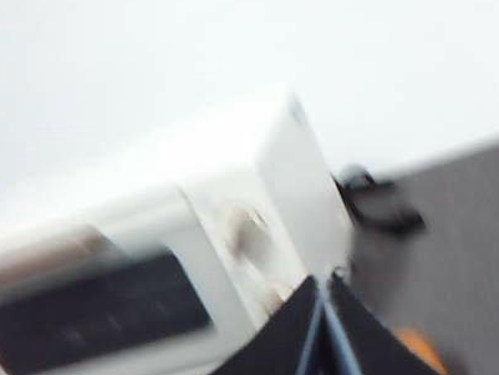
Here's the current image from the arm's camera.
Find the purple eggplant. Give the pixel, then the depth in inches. I don't see any purple eggplant in this image.
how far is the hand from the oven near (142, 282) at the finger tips ~15.1 inches
